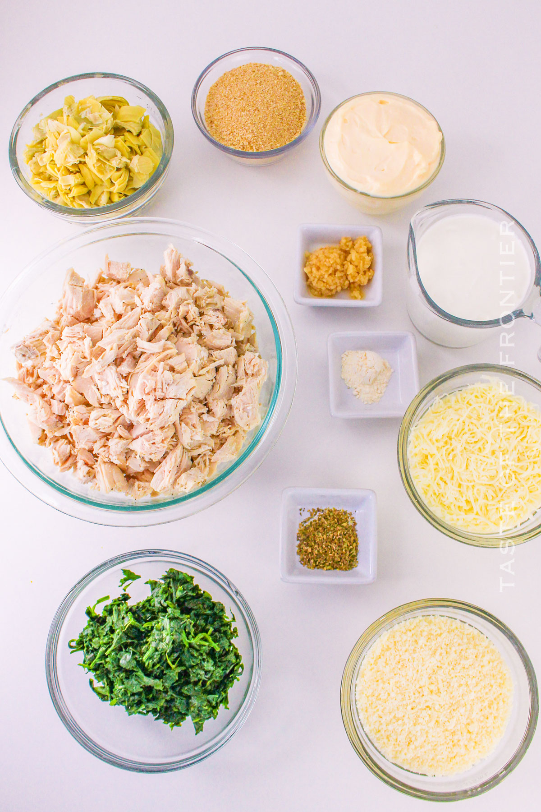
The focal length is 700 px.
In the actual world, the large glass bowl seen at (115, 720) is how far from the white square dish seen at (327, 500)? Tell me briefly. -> 22.4 cm or so.
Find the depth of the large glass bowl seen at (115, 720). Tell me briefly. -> Roughly 51.1 cm.
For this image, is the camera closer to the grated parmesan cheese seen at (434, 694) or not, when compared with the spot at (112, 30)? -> yes
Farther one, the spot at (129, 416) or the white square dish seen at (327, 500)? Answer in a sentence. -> My answer is the white square dish seen at (327, 500).
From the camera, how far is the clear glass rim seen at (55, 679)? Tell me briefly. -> Roughly 50.5 cm from the viewpoint.
